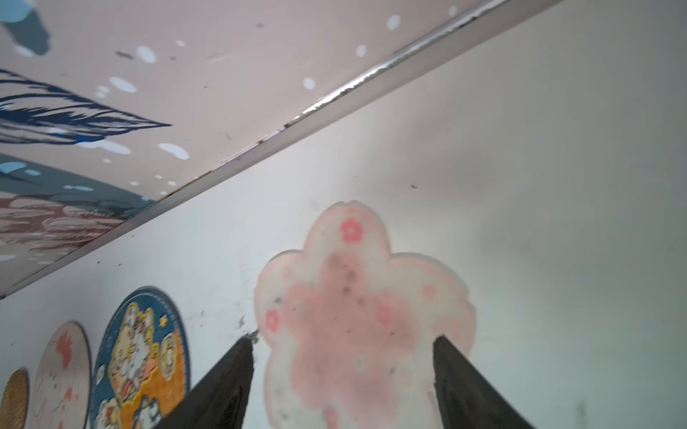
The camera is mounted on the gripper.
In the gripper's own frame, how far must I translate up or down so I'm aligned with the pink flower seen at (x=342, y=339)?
down 5.3 cm
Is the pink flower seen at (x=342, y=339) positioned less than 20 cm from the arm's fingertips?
yes
